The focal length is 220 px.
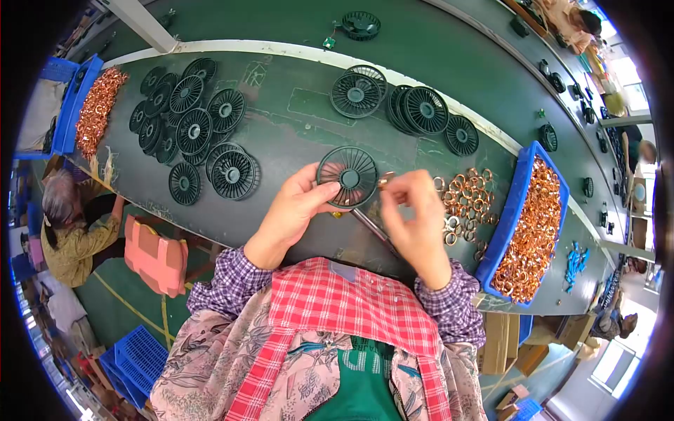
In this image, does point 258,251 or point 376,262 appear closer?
point 258,251

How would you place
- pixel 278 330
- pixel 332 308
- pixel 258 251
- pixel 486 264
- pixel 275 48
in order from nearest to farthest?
pixel 278 330
pixel 332 308
pixel 258 251
pixel 275 48
pixel 486 264

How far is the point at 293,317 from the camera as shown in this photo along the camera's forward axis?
21.5 cm

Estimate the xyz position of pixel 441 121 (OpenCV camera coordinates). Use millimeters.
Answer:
(183, -172, 334)

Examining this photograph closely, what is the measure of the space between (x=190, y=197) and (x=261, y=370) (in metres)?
0.357

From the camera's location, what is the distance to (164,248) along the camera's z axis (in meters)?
0.570

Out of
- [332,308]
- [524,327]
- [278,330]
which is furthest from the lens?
[524,327]

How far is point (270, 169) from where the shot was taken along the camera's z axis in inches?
14.56

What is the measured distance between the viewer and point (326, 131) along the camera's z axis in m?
0.369

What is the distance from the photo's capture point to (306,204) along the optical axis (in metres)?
0.268

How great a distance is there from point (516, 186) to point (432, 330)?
1.277 feet

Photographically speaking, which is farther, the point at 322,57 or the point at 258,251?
the point at 322,57

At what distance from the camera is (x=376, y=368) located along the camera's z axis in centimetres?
18.6

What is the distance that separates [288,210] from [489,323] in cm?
88.8

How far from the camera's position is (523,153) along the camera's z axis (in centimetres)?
37.5

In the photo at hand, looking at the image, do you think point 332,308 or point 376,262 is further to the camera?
point 376,262

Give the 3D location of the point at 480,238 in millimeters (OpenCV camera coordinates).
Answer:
(314, 48, 411)

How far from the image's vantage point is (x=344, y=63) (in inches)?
13.78

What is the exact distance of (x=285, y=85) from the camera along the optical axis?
1.149 feet

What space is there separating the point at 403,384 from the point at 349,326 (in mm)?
93

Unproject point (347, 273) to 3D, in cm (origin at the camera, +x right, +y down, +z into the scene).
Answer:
(1.0, 8.6, 32.4)

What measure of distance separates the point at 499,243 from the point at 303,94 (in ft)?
1.650

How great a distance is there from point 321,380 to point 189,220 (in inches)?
15.36
